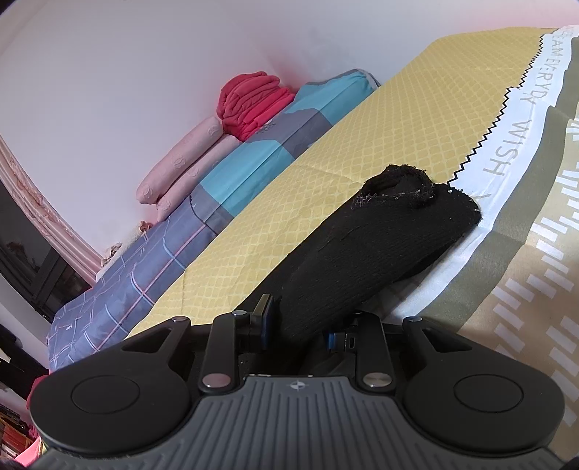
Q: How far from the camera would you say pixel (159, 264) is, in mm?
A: I'd estimate 774 mm.
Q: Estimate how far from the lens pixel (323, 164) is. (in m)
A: 0.320 m.
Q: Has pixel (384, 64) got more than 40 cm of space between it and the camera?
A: yes
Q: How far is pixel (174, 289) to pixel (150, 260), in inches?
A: Close to 20.4 in.
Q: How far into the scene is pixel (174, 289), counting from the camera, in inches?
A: Looks like 14.4 in.
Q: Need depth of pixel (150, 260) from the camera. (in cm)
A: Maybe 80.0 cm.
